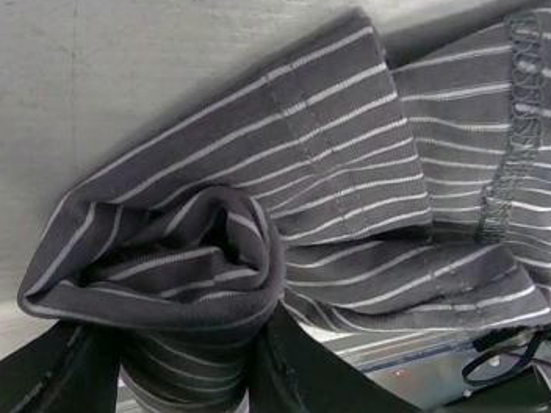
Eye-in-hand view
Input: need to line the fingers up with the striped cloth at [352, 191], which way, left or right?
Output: Right.
